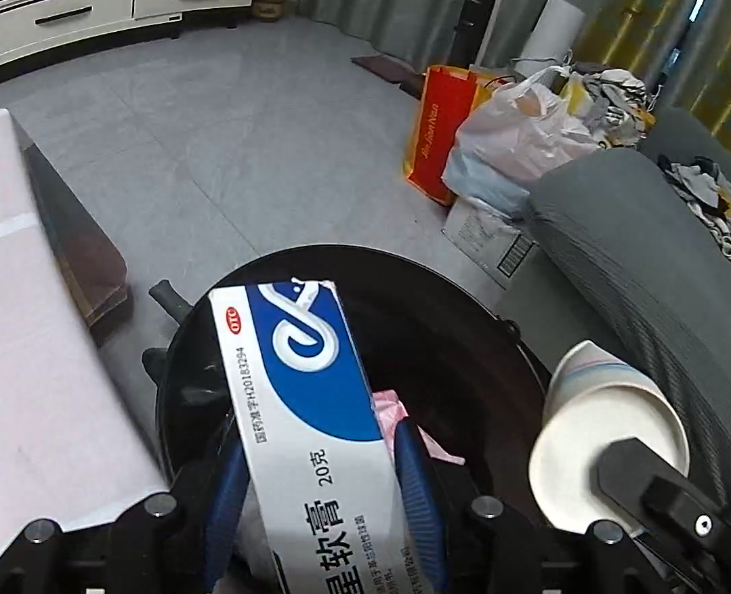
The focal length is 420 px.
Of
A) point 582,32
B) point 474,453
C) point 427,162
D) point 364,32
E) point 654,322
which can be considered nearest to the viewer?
point 474,453

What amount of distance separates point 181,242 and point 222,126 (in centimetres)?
49.3

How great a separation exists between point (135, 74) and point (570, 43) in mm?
1605

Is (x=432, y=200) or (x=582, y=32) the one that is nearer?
(x=432, y=200)

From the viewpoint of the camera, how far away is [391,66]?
5.899 ft

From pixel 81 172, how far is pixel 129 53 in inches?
34.81

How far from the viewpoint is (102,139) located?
92.6 cm

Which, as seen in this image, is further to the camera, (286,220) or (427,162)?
(427,162)

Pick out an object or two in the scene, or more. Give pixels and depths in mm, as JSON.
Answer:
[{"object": "open black bin", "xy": [475, 322], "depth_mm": 272}]

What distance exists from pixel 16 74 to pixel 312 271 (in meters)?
1.770

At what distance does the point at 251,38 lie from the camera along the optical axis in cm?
165.0

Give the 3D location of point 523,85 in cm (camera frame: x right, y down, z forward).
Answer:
(31.3, -41.0, 69.4)

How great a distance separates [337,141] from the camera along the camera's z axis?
119.2 centimetres

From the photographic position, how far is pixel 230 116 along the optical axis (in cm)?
113.4

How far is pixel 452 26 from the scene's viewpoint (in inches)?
65.56

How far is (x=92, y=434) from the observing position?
0.154 metres

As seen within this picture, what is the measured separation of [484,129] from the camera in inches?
32.21

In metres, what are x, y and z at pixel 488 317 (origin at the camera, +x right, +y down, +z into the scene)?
(0.081, 0.013, 0.266)
